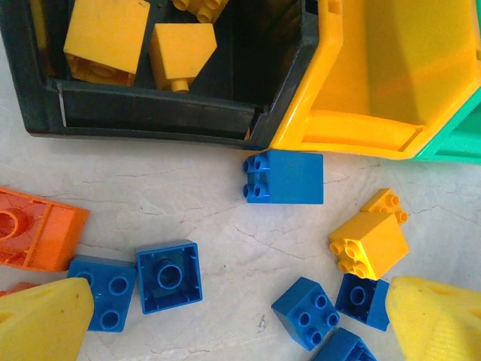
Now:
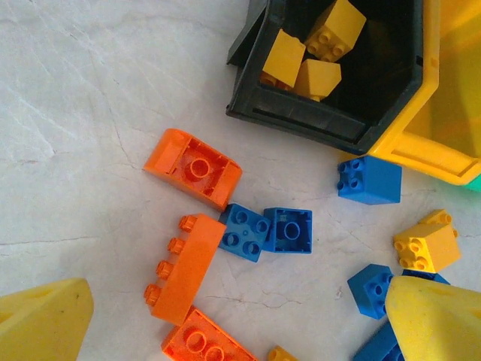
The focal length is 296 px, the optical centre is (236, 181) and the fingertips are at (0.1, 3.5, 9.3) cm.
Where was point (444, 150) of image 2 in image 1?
[375, 123]
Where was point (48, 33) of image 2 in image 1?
out of view
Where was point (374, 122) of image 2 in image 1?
[266, 106]
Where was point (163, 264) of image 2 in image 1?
out of view
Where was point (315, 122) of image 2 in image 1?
[178, 121]
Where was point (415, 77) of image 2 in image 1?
[305, 34]
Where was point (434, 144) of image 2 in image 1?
[359, 118]
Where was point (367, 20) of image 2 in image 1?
out of view
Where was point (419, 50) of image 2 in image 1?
out of view
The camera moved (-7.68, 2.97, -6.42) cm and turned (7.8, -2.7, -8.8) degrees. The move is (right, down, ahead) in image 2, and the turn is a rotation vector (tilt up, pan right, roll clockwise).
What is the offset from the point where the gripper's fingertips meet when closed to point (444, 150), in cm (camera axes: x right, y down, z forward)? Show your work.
Same point in image 1: (375, 123)
Lens distortion: small
With the camera's turn undone = (375, 123) rotated by (-7.8, 2.7, 8.8) degrees = (395, 186)
Parallax in x = 395 - 444 = -49 px
Pixels from centre = 395 - 236 = 159 px
Depth = (focal length × move right - pixels from centre × move ahead) / parallax = (296 × (-7.68) - 159 × (-6.42)) / (-49) = (-2273.28 - (-1020.78)) / (-49) = -1252.5 / (-49) = 25.6 cm
Right of the camera ≈ 18.3 cm
Down from the camera ≈ -2.7 cm
Offset = (right, down, depth) - fingertips = (18.3, -2.7, 25.6) - (0.1, 3.5, 9.3) = (18.2, -6.2, 16.3) cm
Between the fingers? no
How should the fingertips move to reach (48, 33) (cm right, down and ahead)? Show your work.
Same point in image 1: out of view, so can't triangulate
Depth by eye ≈ 19.1 cm
Right of the camera ≈ -12.3 cm
Down from the camera ≈ -9.7 cm
Offset = (right, down, depth) - fingertips = (-12.3, -9.7, 19.1) - (0.1, 3.5, 9.3) = (-12.4, -13.2, 9.8) cm
Between the fingers? no
